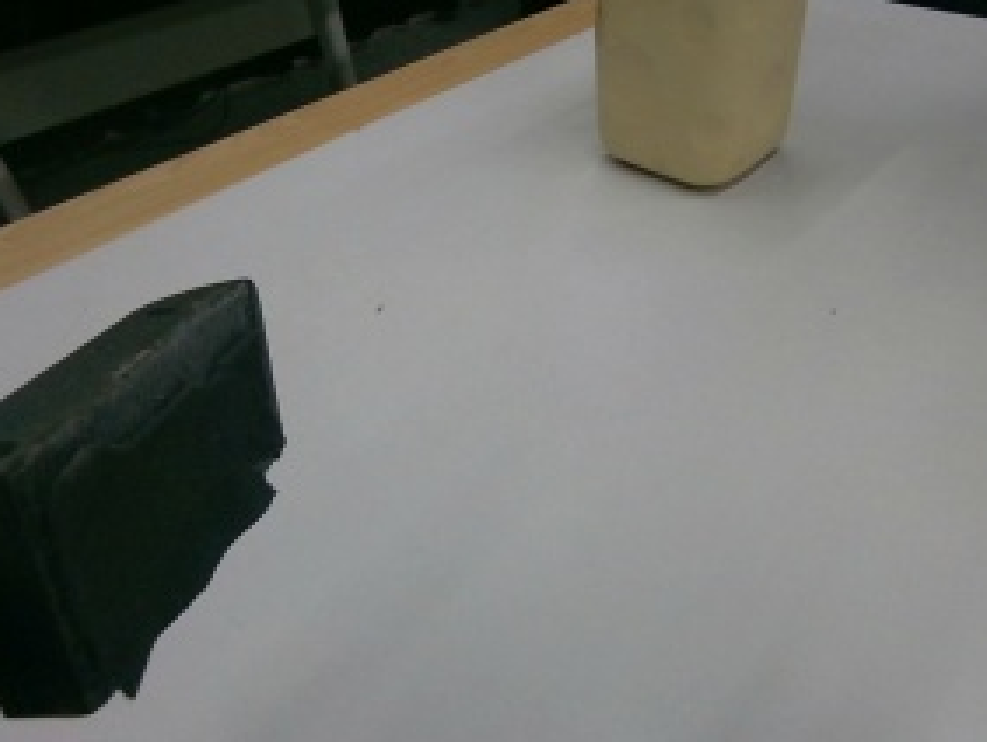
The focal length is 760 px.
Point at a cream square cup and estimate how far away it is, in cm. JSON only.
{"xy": [698, 12], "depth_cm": 32.3}
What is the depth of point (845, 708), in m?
0.189
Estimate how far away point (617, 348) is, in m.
0.294
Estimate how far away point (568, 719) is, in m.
0.188
